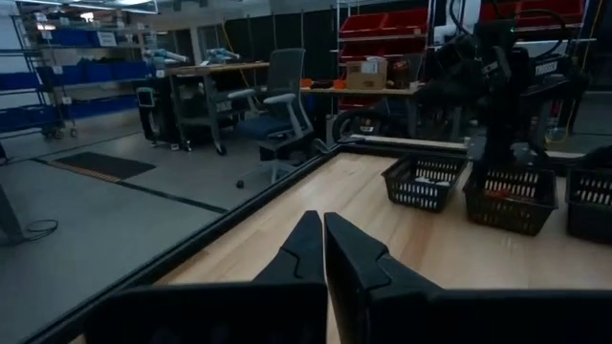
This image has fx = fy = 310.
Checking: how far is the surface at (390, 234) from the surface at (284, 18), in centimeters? 435.0
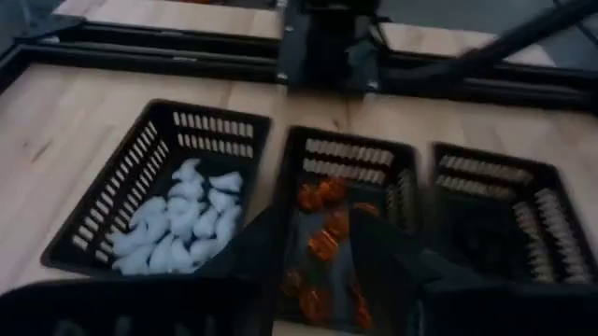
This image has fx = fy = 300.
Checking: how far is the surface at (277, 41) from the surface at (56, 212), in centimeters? 30.9
